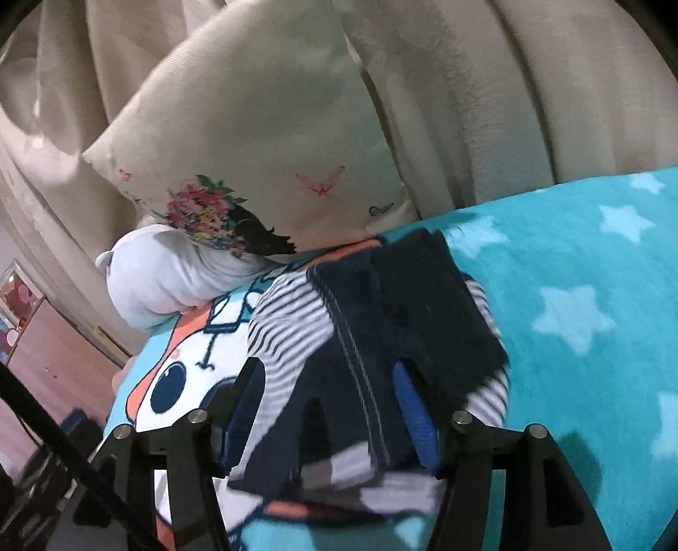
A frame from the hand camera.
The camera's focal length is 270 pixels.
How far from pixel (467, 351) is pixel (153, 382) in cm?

44.8 cm

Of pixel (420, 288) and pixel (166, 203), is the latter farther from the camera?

yes

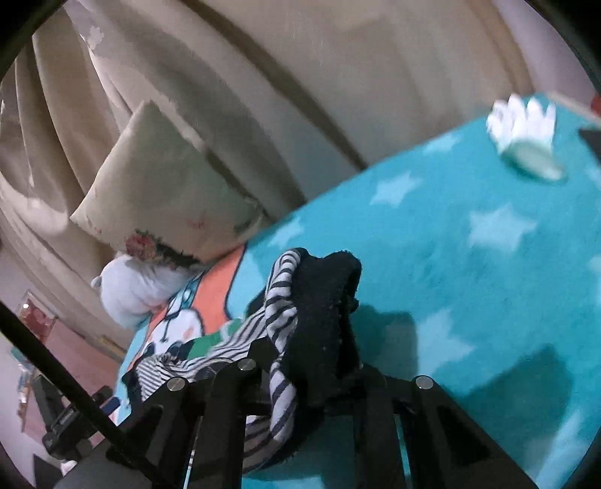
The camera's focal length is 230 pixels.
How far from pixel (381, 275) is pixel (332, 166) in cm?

19.9 cm

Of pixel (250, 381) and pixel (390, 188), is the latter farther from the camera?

yes

